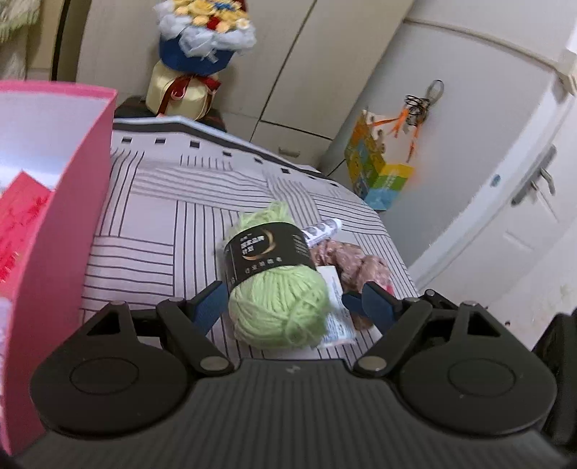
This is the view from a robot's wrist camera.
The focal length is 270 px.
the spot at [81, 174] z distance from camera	13.6 centimetres
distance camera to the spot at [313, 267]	20.3 centimetres
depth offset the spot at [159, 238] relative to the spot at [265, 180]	-15.5 centimetres
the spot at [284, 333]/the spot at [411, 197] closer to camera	the spot at [284, 333]
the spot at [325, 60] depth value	82.5 centimetres
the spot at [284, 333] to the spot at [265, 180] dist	26.3 centimetres
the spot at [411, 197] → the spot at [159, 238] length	67.9 centimetres
